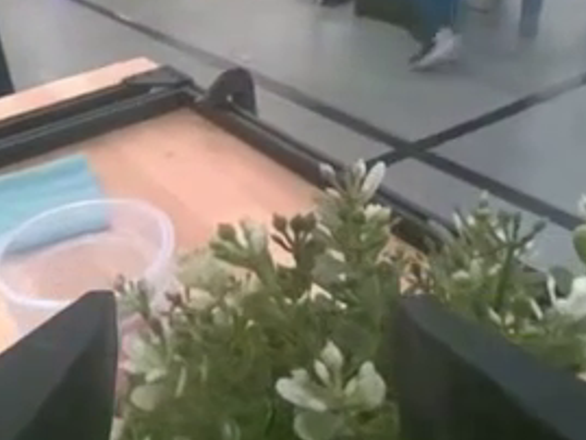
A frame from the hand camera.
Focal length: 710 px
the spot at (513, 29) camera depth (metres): 3.3
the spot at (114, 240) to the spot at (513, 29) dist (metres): 3.2
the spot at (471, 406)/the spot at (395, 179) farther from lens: spot at (395, 179)
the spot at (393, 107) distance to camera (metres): 2.7
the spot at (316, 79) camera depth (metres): 3.0
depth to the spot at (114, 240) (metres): 0.4
